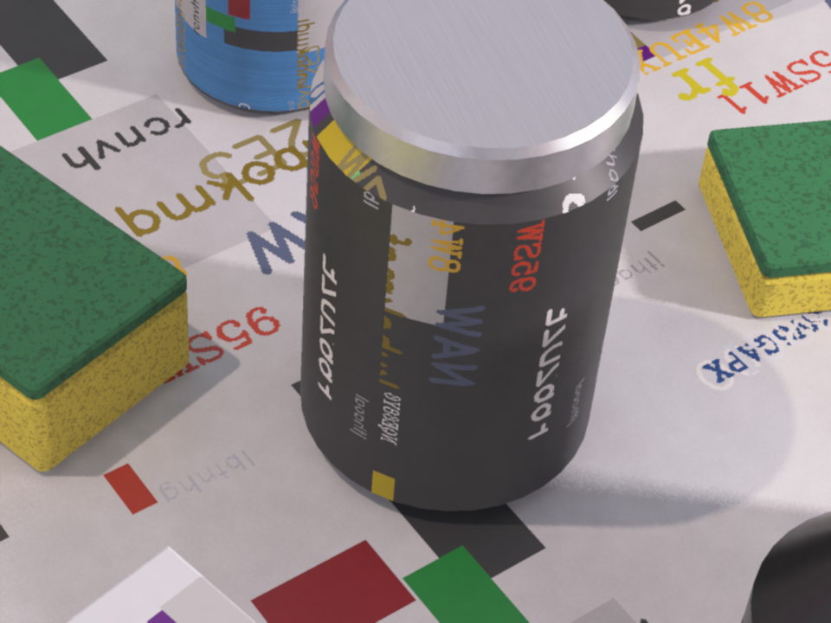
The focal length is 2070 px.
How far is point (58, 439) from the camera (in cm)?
58.3
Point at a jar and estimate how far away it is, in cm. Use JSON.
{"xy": [463, 240], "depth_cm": 50.4}
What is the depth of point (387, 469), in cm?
57.4
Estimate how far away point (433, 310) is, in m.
0.523
